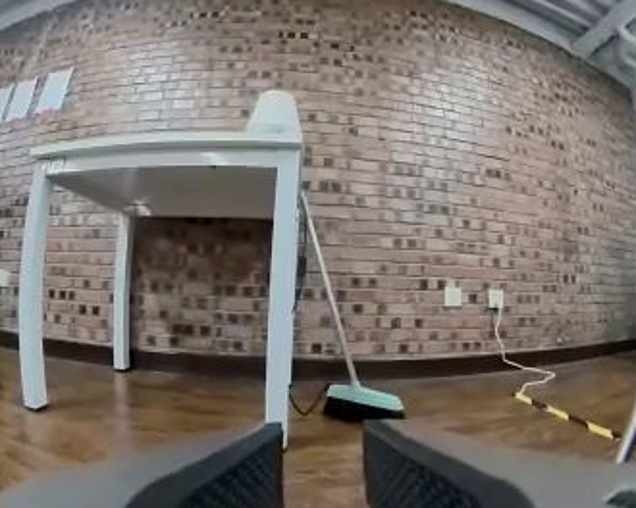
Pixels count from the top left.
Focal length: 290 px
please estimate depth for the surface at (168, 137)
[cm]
I'd say 64.4 centimetres.

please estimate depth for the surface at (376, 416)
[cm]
I'd say 72.7 centimetres.

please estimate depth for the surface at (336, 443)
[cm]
I'd say 62.1 centimetres.

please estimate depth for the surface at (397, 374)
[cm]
I'd say 119.4 centimetres.

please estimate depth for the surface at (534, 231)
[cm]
I'd say 137.8 centimetres.

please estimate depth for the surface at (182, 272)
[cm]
I'd say 118.1 centimetres.

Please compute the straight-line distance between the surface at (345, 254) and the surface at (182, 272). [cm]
It comes to 71.7 centimetres.

